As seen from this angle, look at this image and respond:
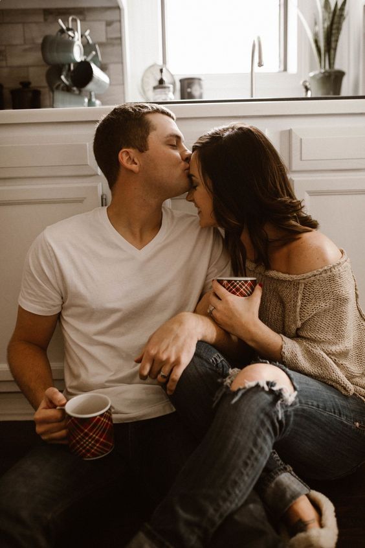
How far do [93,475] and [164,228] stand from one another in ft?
2.01

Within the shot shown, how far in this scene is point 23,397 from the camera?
1.51m

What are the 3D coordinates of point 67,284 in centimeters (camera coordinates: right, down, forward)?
(-28, 2, 112)

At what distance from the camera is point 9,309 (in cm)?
144

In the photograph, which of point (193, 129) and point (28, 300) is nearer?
point (28, 300)

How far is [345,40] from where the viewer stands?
1.96 metres

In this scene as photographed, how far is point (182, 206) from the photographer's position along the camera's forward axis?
1.41m

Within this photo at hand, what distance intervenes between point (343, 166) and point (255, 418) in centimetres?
87

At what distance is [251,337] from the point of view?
1.01 meters

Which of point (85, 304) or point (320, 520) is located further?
point (85, 304)

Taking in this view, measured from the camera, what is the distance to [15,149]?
1.35 meters

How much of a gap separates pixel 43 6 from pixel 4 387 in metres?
1.51

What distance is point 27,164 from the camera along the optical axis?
135 cm

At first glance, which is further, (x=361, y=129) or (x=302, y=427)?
(x=361, y=129)

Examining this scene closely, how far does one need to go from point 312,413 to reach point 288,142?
31.4 inches

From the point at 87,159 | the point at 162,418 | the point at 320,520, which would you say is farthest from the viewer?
the point at 87,159

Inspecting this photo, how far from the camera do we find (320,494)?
34.9 inches

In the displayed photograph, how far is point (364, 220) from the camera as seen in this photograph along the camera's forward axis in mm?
1394

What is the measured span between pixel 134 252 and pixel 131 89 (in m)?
1.08

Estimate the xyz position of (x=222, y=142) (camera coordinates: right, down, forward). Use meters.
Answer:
(0.10, -0.31, 1.10)

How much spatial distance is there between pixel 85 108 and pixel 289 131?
0.60 metres

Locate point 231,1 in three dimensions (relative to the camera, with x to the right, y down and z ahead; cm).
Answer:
(21, -119, 201)

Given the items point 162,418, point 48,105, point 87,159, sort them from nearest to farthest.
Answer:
point 162,418 → point 87,159 → point 48,105
